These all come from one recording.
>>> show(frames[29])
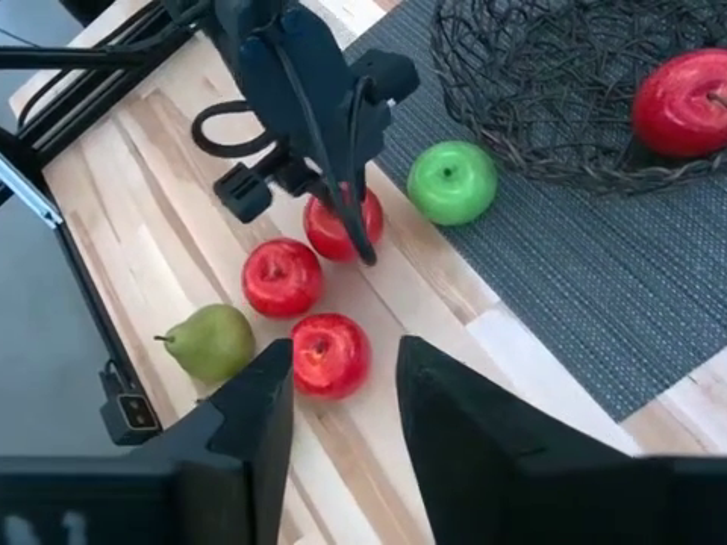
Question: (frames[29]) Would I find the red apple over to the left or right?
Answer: Right

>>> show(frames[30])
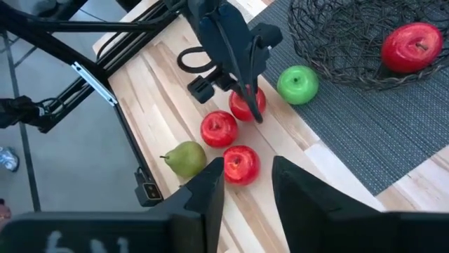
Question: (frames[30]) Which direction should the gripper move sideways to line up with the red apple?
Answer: Right

